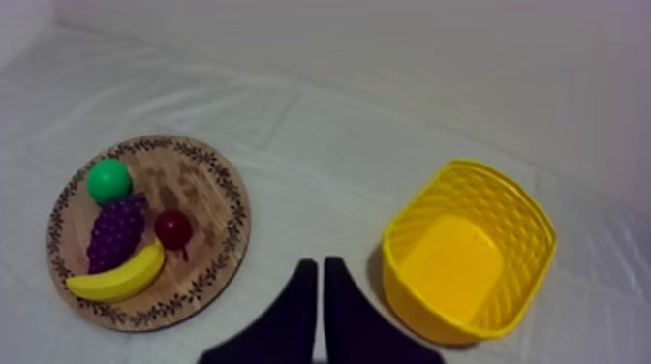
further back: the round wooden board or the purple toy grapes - the round wooden board
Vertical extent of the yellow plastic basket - 10.4 centimeters
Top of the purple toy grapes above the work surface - 4.8 centimeters
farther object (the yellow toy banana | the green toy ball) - the green toy ball
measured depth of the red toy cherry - 42.6 centimeters
